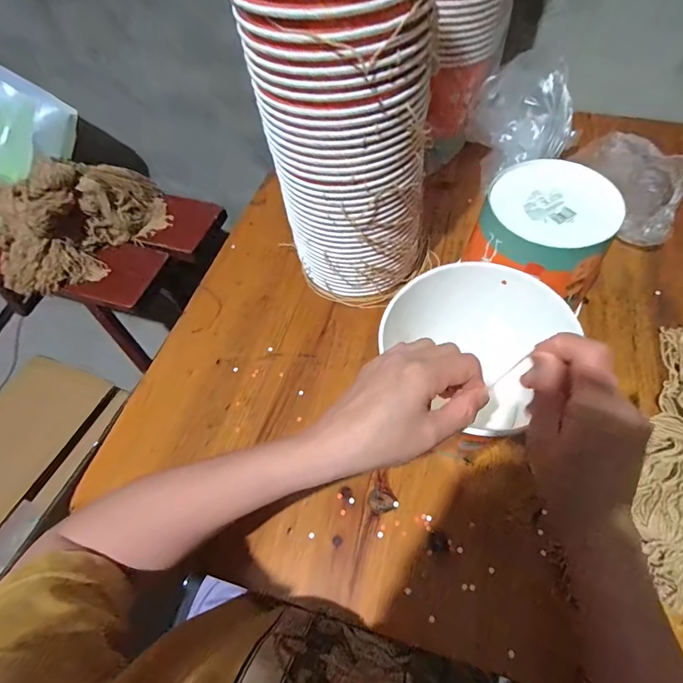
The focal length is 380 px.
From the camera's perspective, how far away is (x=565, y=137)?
0.564 m

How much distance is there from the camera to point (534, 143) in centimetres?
49.7

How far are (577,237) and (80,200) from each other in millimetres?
913

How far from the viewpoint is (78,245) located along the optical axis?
873mm

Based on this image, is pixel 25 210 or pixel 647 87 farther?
pixel 25 210

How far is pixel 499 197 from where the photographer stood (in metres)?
0.387

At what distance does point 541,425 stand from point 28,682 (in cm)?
30.9

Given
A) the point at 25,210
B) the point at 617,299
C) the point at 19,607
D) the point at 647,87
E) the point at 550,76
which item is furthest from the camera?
the point at 25,210

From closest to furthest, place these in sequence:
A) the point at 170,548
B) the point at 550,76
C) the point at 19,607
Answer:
the point at 19,607 < the point at 170,548 < the point at 550,76

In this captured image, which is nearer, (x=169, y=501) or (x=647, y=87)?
(x=169, y=501)

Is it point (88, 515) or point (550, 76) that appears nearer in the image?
point (88, 515)

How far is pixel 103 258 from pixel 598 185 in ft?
3.176

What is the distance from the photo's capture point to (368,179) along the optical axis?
36.9 cm

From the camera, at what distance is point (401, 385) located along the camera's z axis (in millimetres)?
236

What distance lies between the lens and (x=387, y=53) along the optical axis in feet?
0.951

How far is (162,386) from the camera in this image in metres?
0.476

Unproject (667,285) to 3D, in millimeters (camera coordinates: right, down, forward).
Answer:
(424, -72, 463)

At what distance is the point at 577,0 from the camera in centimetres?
56.8

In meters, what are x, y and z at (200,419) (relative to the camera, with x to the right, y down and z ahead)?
(-0.162, 0.093, 0.447)

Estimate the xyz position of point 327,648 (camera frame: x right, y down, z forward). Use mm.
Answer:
(-10, 249, 288)

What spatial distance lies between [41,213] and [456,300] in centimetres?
85.9

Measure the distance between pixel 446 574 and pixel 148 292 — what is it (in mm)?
802

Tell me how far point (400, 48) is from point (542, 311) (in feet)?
0.752
